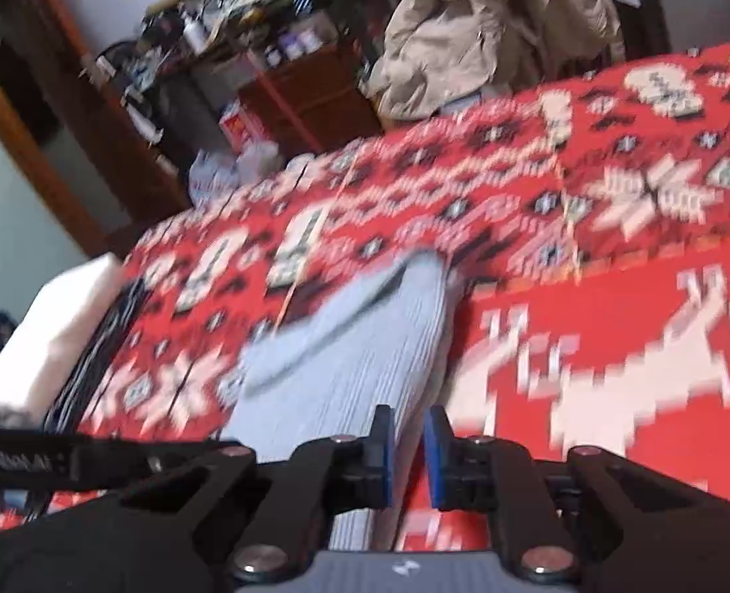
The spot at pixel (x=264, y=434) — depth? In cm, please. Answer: 24.4
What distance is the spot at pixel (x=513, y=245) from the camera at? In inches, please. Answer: 12.4
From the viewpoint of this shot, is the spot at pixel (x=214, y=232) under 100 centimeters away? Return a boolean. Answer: True
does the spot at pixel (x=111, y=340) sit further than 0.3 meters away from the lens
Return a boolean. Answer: True
